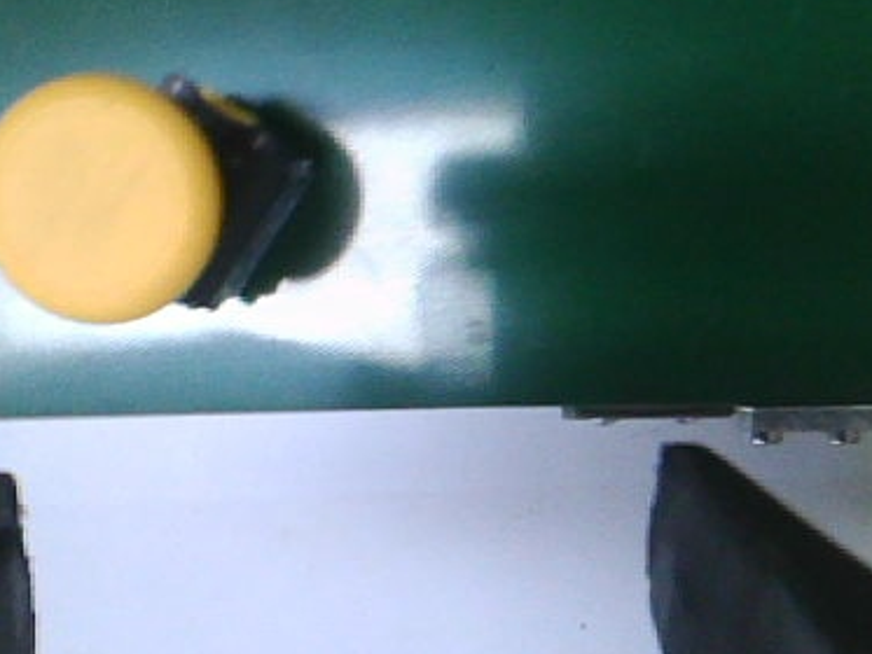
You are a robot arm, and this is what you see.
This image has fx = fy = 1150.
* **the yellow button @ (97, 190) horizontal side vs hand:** left
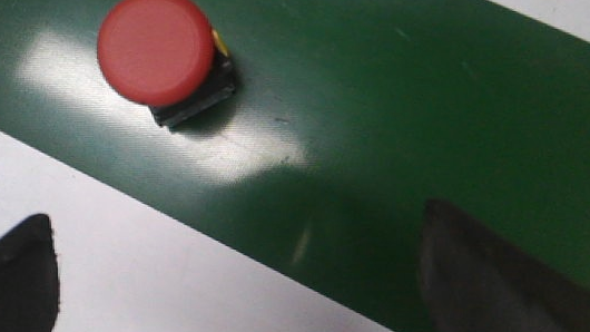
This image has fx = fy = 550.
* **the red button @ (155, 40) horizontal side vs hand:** left
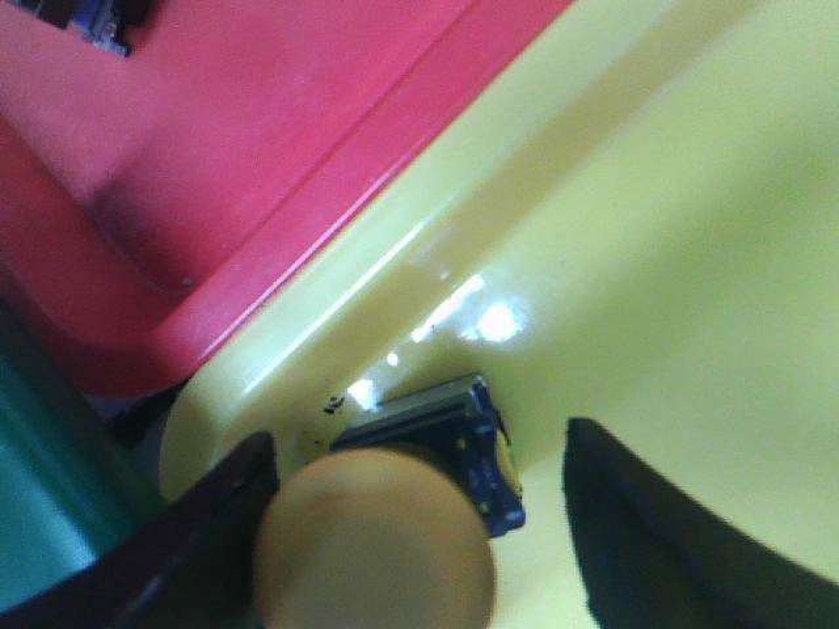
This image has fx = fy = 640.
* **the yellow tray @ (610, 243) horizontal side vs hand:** right
